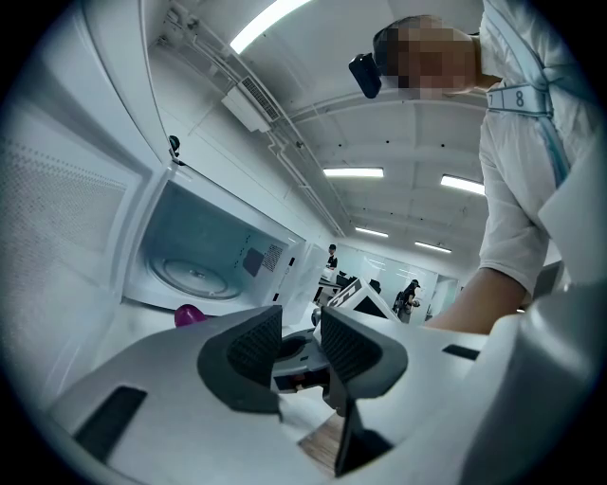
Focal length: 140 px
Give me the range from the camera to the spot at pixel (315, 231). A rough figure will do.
Approx. 521 cm.

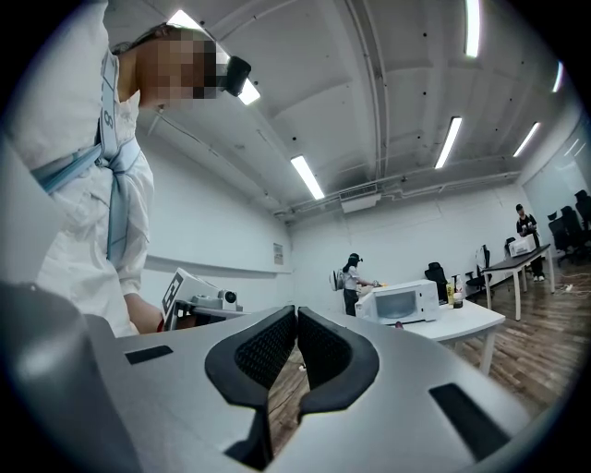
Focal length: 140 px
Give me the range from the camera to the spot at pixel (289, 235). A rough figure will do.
Approx. 429 cm.

